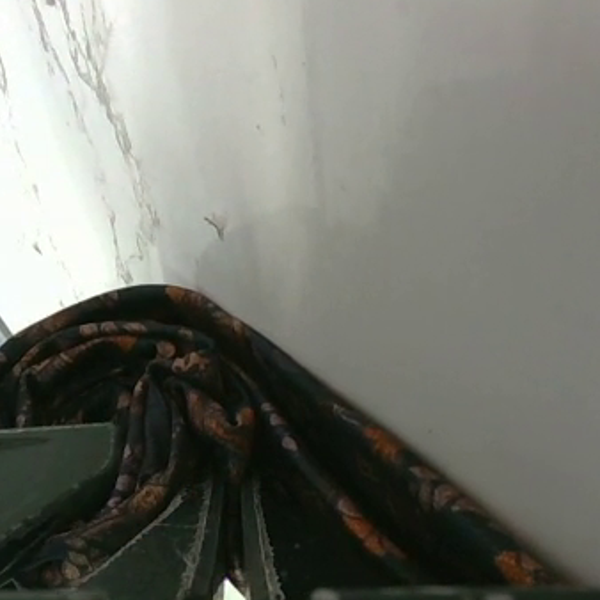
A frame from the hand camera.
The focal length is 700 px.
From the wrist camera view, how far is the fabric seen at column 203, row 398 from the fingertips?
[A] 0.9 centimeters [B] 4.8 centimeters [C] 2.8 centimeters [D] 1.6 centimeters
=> C
